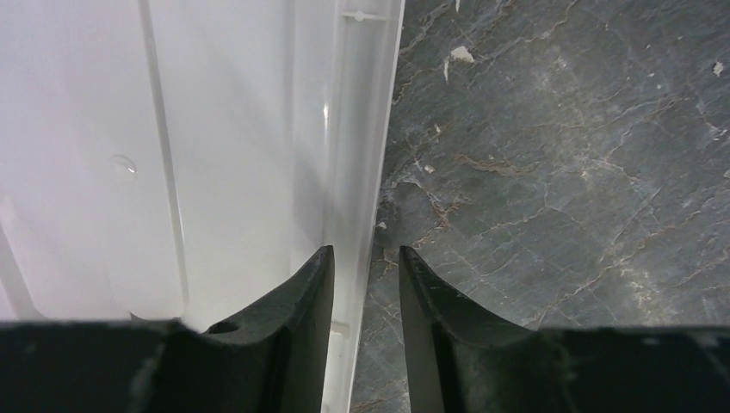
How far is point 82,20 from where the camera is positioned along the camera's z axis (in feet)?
0.44

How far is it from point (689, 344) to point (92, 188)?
203 millimetres

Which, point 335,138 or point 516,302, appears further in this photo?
point 516,302

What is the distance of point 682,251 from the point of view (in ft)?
0.48

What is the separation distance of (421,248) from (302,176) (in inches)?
2.31

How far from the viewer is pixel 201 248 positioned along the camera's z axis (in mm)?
172

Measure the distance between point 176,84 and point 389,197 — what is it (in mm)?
92

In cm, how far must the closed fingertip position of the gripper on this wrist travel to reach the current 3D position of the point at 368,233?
1.3

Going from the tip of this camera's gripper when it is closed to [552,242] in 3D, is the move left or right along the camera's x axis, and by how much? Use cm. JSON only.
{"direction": "right", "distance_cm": 7.6}

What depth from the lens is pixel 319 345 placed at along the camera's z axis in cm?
9.9

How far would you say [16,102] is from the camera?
15.1 cm

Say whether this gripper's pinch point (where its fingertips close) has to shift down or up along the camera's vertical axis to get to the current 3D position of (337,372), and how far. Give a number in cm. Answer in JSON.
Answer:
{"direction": "down", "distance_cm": 7.0}

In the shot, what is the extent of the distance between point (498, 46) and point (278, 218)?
10.6cm

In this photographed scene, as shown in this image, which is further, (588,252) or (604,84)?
(588,252)

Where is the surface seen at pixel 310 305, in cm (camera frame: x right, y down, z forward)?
(-1.4, 2.3, 8.7)

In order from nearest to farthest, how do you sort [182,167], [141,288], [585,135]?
[585,135], [182,167], [141,288]

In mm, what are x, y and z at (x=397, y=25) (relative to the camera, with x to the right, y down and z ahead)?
(9, -61, 123)

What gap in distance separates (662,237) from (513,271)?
0.06 metres

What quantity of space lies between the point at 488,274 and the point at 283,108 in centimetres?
10.9

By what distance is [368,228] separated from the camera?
159 millimetres

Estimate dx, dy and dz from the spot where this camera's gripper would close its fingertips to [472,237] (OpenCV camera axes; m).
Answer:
(0.044, -0.006, 0.006)

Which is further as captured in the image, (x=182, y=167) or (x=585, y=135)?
(x=182, y=167)

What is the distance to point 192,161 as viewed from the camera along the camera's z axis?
153 millimetres

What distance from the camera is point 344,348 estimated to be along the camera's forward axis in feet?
0.63

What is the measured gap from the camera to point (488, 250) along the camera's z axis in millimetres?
157

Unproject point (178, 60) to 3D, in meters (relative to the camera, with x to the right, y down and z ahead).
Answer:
(-0.070, -0.054, 0.135)

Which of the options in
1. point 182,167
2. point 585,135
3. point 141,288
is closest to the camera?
point 585,135
